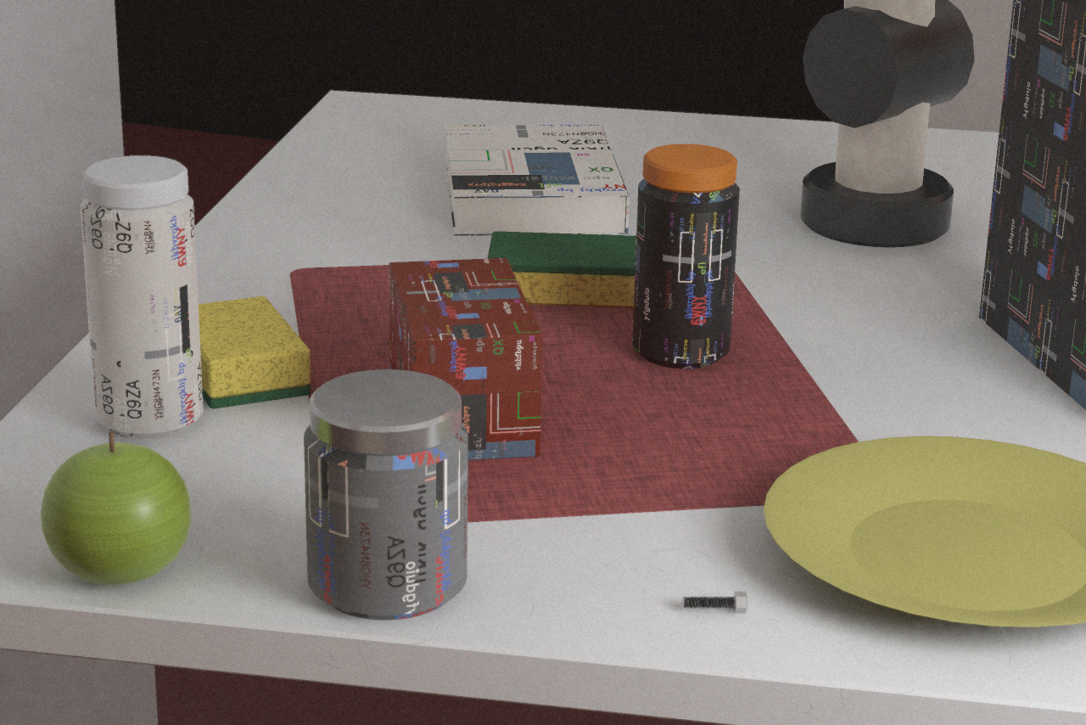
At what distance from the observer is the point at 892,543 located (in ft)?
3.50

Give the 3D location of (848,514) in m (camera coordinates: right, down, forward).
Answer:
(0.162, 0.080, 1.090)

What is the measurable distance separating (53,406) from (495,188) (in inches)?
16.85

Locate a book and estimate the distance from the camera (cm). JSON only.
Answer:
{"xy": [534, 180], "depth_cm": 154.5}

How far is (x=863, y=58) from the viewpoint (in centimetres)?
146.9

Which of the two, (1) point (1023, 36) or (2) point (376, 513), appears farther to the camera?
(1) point (1023, 36)

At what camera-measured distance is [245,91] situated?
188.55 inches

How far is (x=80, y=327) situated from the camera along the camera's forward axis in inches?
73.90

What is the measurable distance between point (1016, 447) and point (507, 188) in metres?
0.51

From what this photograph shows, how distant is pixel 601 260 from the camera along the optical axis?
1384mm

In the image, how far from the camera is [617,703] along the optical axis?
3.179ft

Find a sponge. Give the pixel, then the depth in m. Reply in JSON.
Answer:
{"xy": [250, 354], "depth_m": 1.216}

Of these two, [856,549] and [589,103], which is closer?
[856,549]

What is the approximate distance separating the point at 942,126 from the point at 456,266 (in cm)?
162.0

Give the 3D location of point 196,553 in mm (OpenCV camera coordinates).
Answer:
(-177, 97, 1051)

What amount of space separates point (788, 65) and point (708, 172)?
3.18 metres

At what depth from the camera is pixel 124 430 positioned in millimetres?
1170

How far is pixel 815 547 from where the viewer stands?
1.04 meters

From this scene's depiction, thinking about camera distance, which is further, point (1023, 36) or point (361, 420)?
point (1023, 36)
